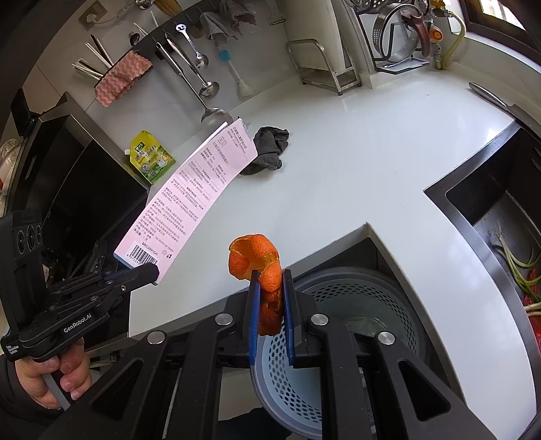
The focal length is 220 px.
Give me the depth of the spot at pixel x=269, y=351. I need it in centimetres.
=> 31.7
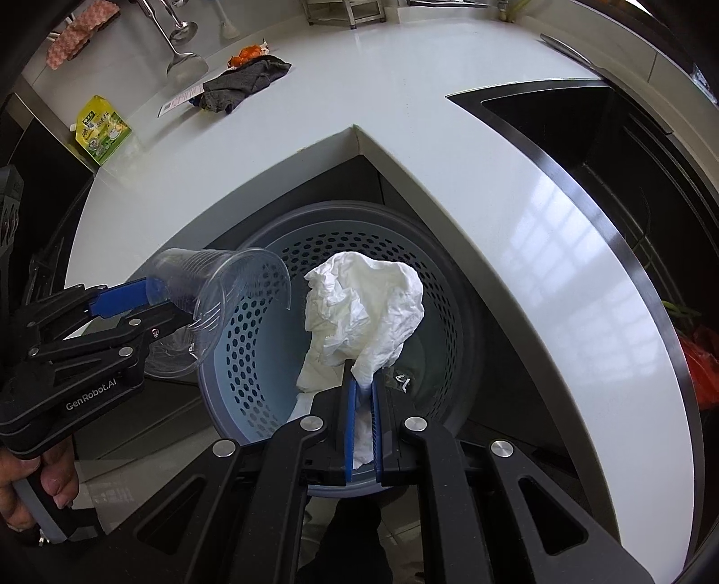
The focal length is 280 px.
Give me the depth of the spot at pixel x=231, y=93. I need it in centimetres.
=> 25.4
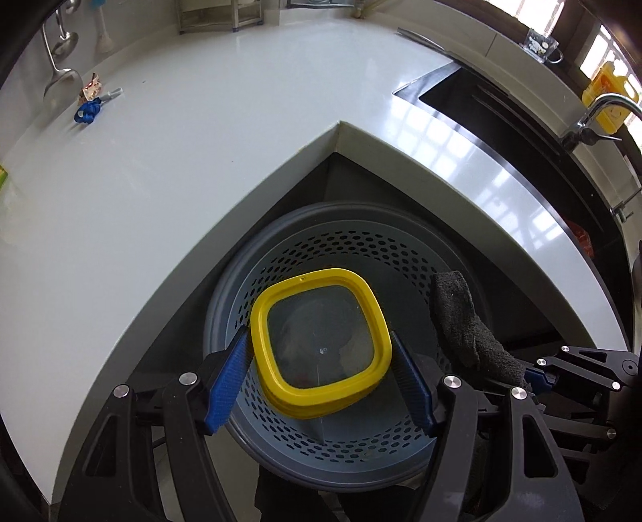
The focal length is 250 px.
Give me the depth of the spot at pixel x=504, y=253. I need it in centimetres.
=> 17.1
